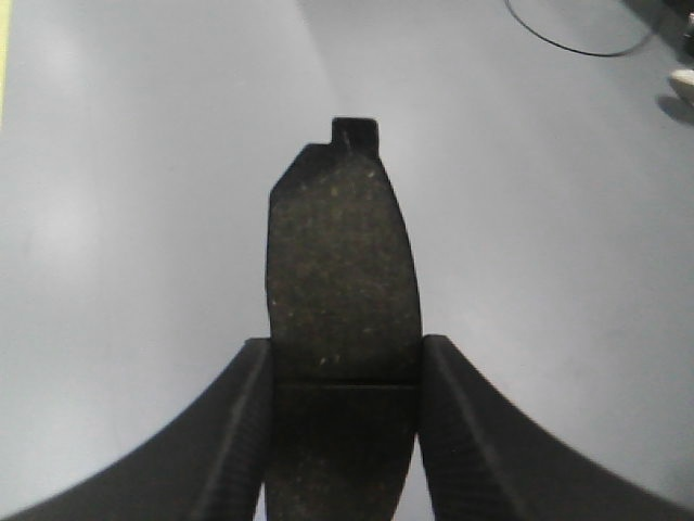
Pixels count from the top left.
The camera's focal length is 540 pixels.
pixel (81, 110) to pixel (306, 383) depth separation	1.48 metres.
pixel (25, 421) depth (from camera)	1.08 metres.
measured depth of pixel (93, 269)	1.28 metres.
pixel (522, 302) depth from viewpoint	1.21 metres.
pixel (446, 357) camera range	0.11 metres.
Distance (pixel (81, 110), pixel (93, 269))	0.59 metres.
